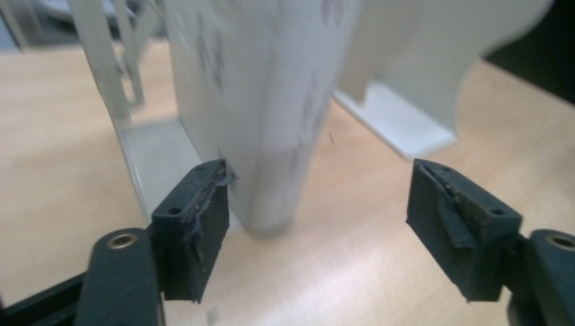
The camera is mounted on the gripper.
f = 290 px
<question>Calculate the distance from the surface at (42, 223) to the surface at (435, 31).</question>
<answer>roughly 0.370 meters</answer>
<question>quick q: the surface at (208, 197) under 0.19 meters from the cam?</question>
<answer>yes</answer>
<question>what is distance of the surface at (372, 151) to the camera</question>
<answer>roughly 0.282 meters</answer>
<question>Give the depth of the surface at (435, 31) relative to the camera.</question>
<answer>roughly 0.300 meters</answer>
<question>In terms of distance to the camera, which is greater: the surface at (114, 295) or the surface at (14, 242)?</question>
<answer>the surface at (14, 242)</answer>
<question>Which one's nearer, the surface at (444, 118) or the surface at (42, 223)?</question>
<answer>the surface at (42, 223)</answer>
